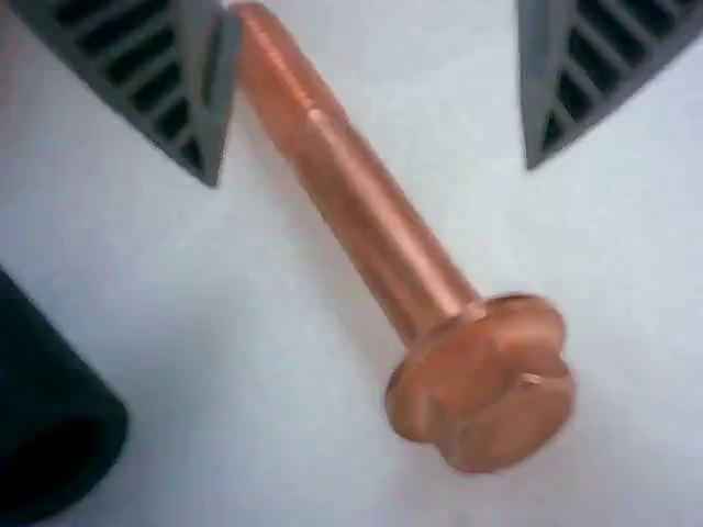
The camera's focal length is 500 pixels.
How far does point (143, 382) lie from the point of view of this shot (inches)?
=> Approximately 7 inches.
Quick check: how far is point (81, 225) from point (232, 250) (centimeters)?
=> Approximately 5 centimeters.
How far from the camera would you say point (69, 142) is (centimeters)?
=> Approximately 14 centimeters.
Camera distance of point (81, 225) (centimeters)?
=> Approximately 15 centimeters.
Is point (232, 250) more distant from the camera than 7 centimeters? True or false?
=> True.
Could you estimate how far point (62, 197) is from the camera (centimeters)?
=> Approximately 15 centimeters.
